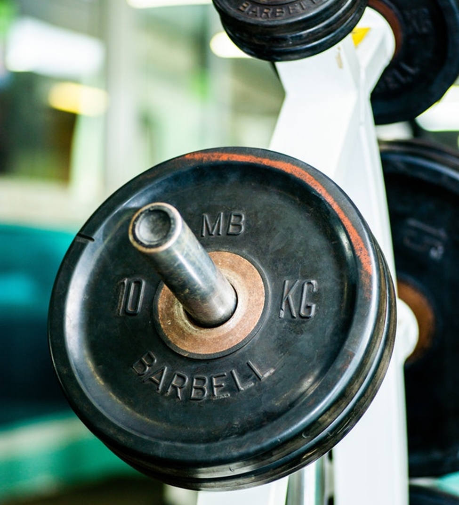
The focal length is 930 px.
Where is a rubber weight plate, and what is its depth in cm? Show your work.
Position in the image: (251, 375)
Endpoints: (89, 426), (364, 223)
Apparent span = sqrt((364 - 89)^2 + (426 - 223)^2) = 342 px
Actual span ≈ 27.8 cm
Distance from the camera = focal length * actual span / apparent span = 930 * 27.8 / 342 = 75.6 cm
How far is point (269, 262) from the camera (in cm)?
78.4
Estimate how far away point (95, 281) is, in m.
0.817
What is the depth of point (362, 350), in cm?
70.6
